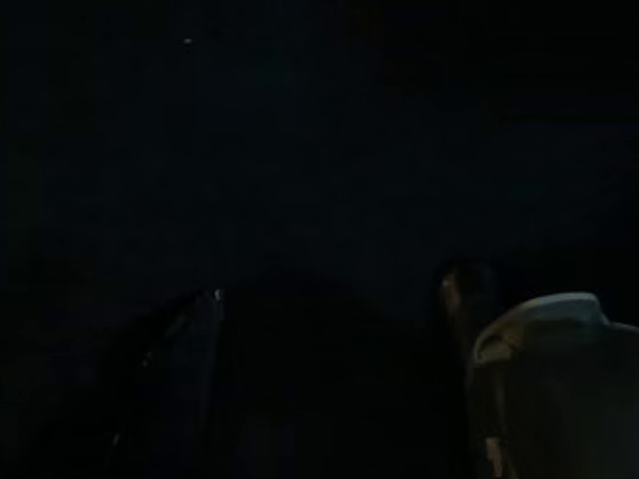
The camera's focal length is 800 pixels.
Pixel (319,194) has a depth from the camera of 57.6 cm.
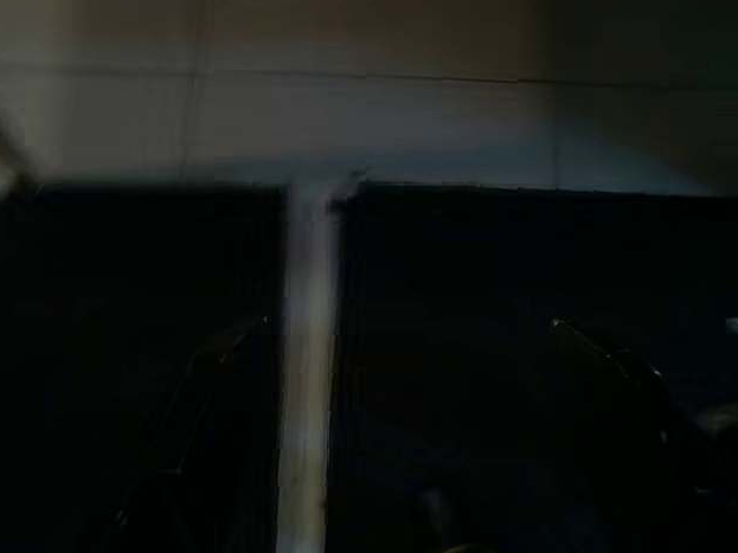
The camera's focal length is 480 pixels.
Pixel (327,468) has a depth from the camera of 45.0 cm.
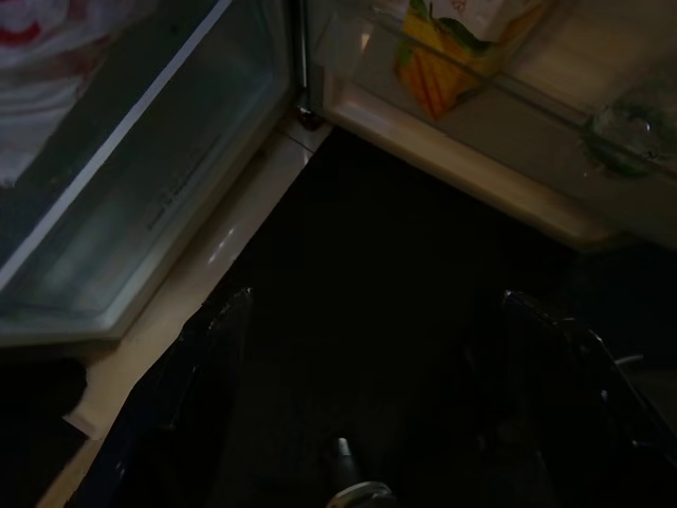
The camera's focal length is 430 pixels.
Pixel (280,17) has a depth from the camera of 40.3 cm.
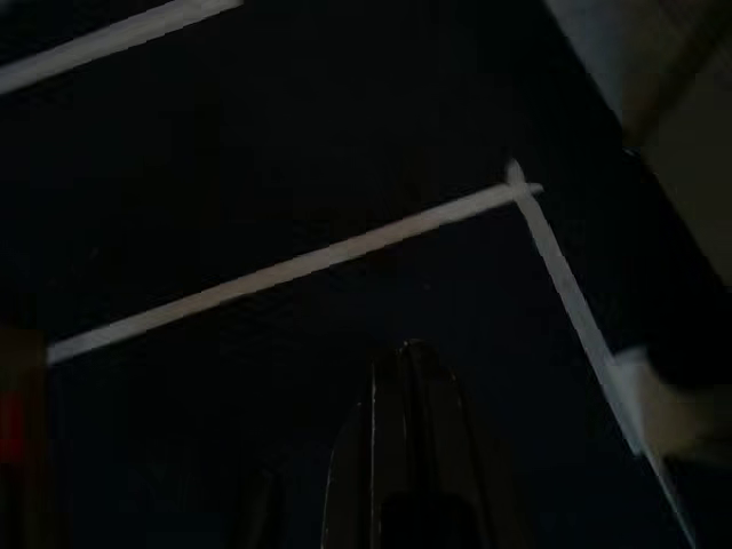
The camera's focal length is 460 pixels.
Pixel (596,488) has a depth from the camera of 41.5 cm.
